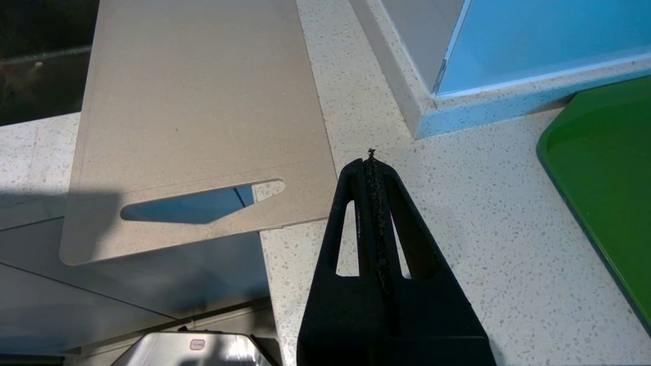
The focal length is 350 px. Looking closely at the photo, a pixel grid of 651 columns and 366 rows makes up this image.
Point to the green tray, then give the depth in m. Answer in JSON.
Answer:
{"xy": [626, 192], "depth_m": 0.325}

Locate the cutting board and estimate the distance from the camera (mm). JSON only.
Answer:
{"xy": [198, 111], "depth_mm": 377}

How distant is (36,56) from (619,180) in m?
0.997

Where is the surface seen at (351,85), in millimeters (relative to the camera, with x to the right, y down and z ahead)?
(29, -110, 395)

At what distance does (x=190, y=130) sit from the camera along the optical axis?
1.197 ft

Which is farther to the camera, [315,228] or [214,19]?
[214,19]

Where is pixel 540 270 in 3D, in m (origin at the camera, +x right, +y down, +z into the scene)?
(0.186, 0.076, 0.295)

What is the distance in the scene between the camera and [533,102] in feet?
1.155

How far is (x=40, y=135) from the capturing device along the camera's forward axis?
0.365 metres

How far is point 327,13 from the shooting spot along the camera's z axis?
0.451 m

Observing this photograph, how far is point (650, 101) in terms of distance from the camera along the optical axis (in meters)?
0.342

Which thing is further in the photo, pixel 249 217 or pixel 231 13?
pixel 231 13

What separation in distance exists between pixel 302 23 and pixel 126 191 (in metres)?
0.286

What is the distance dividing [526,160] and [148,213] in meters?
0.373

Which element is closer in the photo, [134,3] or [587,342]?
[587,342]

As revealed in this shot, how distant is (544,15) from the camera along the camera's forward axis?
10.46 inches

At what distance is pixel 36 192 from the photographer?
0.339 meters

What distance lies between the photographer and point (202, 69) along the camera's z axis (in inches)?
15.96

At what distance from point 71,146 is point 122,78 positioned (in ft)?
0.313
